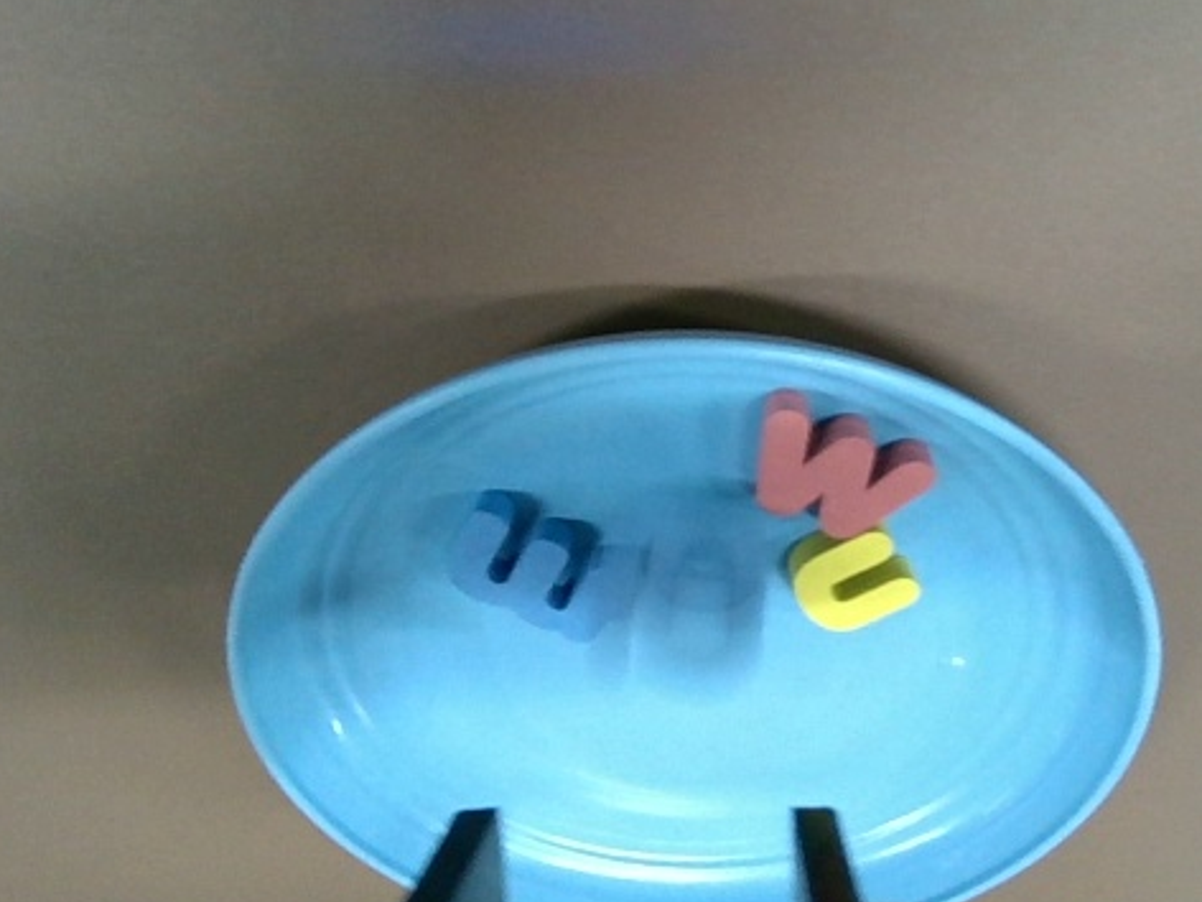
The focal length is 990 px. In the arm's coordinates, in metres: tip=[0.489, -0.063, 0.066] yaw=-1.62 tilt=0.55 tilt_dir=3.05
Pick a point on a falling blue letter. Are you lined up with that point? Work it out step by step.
Falling blue letter: at (681, 617)
Spot straight below the gripper: (665, 579)
Error right in the image: about 0.004 m
Error up in the image: about -0.012 m
Image right, in the arm's axes = (cos(yaw), sin(yaw)) = (cos(-1.62), sin(-1.62)) = (-0.049, -0.999)
Image up, in the arm's axes = (-sin(yaw), cos(yaw)) = (0.999, -0.049)
Move = error right * image right + error up * image up = 0.004 * (-0.049, -0.999) + (-0.012) * (0.999, -0.049) = (-0.012, -0.003) m
Target = tip + move = (0.489, -0.063) + (-0.012, -0.003) = (0.477, -0.066) m
Distance to move = sqrt((-0.012)^2 + (-0.003)^2) = 0.012 m
Lined up (within 0.02 m)? 0.012 < 0.02, so yes
